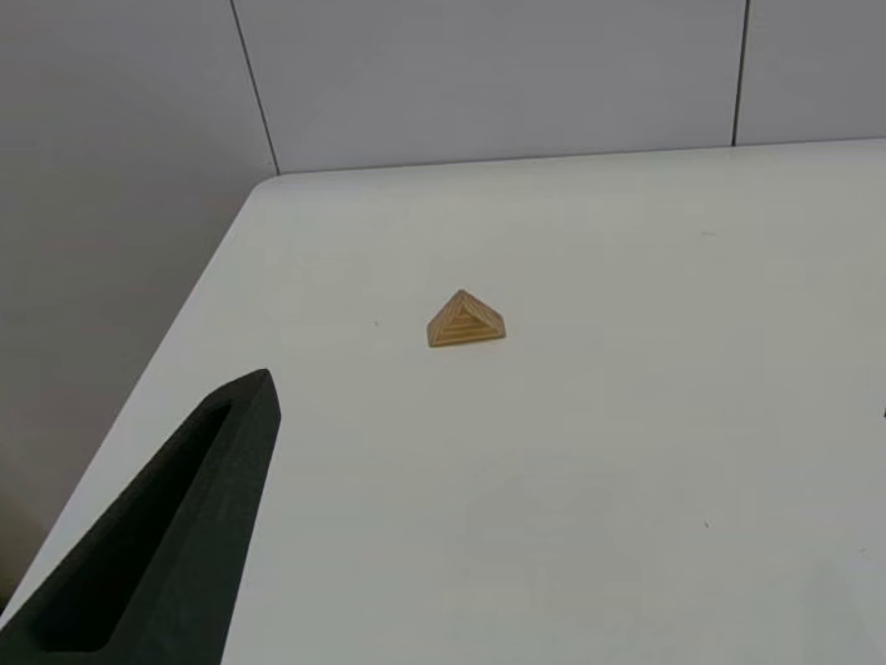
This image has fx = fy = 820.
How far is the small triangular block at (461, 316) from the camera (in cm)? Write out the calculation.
Actual size ≈ 4.1 cm
Opposite edges: (430, 321), (494, 312)
Size in pixels = sqrt((494 - 430)^2 + (321 - 312)^2) = 65 px
Depth = focal length * actual size / size in pixels = 820 * 4.1 / 65 = 51.7 cm
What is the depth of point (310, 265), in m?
0.589
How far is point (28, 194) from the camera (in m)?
0.728
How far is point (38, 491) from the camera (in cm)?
100.2
